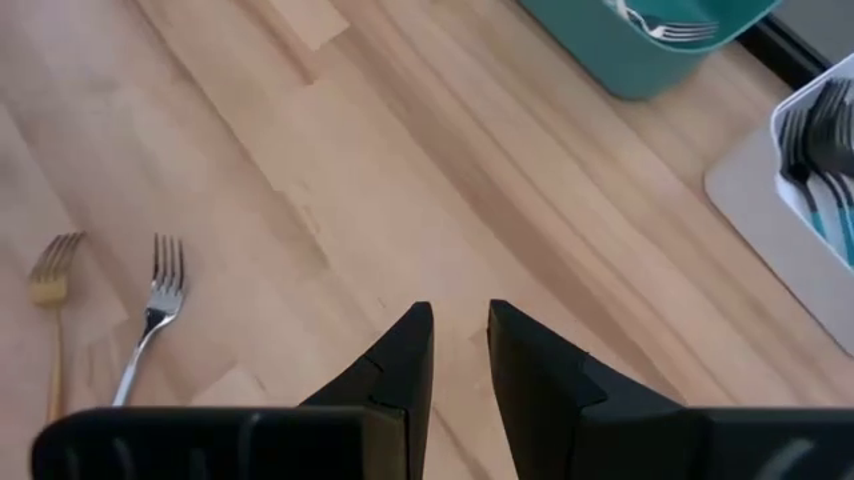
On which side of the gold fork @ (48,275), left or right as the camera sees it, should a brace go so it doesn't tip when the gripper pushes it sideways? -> left
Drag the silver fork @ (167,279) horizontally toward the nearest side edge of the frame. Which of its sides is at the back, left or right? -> right
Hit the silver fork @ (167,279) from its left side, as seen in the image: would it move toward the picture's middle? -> yes
